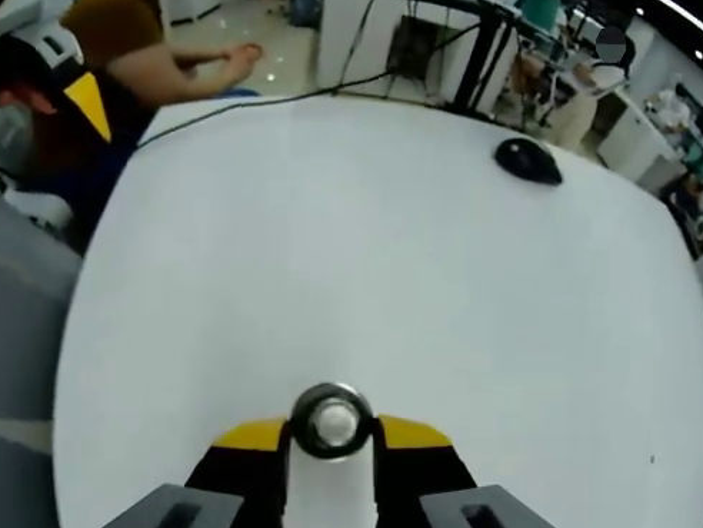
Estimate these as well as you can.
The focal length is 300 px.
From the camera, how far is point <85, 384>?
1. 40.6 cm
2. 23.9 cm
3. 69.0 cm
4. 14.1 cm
4. 14.1 cm
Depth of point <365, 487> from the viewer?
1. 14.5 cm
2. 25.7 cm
1. 14.5 cm
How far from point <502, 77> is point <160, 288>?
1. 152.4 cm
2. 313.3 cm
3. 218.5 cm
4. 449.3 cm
3. 218.5 cm
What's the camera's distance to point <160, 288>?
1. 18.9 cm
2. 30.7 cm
1. 18.9 cm
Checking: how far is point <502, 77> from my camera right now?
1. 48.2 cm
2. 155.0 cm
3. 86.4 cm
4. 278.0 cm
2. 155.0 cm
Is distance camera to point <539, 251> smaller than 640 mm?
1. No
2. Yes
2. Yes
